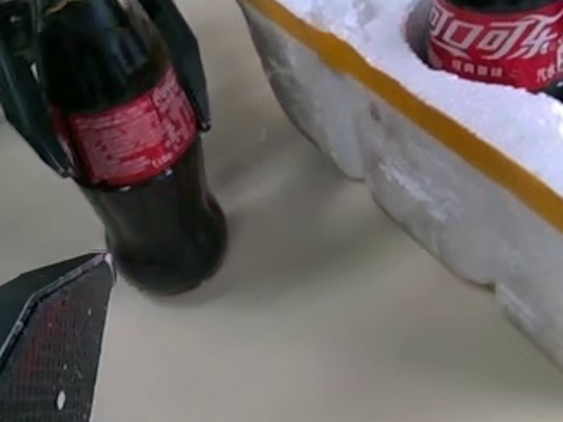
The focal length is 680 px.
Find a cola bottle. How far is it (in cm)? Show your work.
Location: (118, 103)
Opposite edges: (50, 104), (168, 53)
Span in the image = √((168 − 50)² + (104 − 53)²) = 129 px
Physical span ≈ 4.6 cm
Depth = focal length × physical span ÷ span in the image = 680 × 4.6 ÷ 129 = 24.2 cm
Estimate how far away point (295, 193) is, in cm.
32.8
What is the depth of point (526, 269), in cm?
21.8
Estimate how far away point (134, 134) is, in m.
0.241
